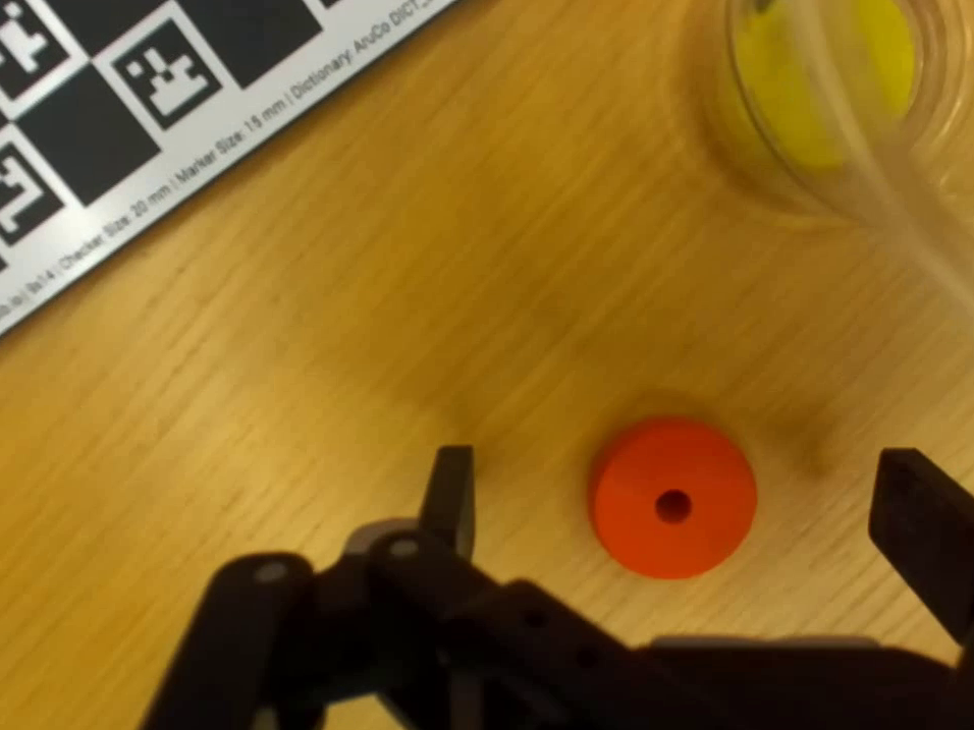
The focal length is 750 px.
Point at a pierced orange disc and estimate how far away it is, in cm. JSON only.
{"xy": [634, 499], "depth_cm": 16.3}
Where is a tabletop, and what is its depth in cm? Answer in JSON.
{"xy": [136, 458], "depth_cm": 16.9}
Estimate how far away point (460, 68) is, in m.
0.153
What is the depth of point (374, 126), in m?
0.155
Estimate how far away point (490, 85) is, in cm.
15.4
